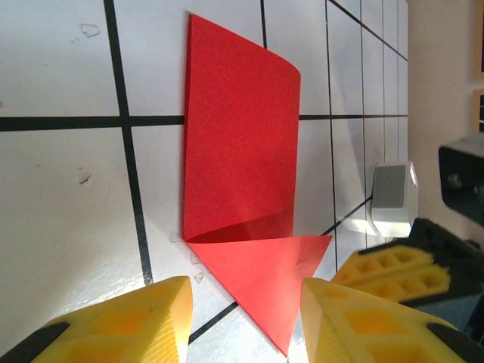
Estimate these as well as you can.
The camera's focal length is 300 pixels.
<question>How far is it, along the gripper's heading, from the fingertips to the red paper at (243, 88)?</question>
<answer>~10.0 cm</answer>
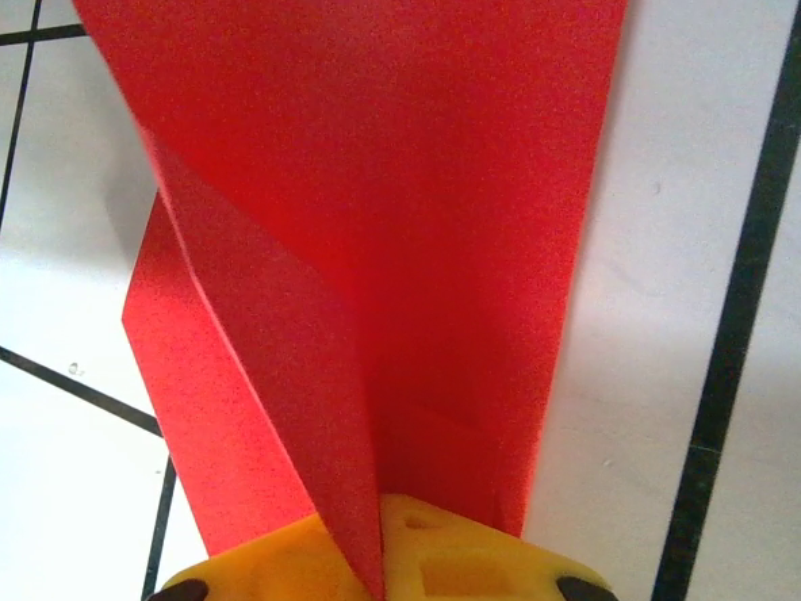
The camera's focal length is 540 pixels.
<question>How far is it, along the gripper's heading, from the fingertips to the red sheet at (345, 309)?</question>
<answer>~1.8 cm</answer>
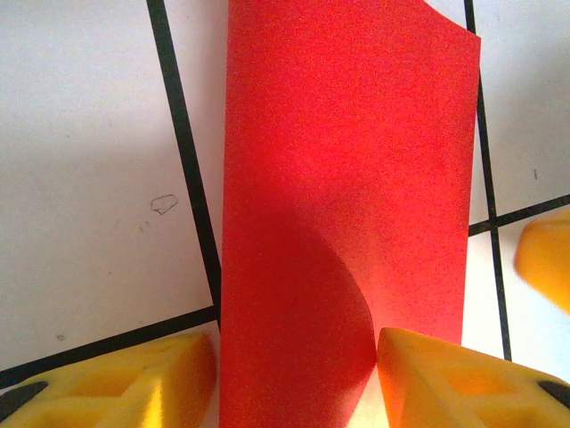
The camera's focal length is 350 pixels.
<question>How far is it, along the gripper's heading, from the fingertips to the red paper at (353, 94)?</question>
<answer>~3.0 cm</answer>
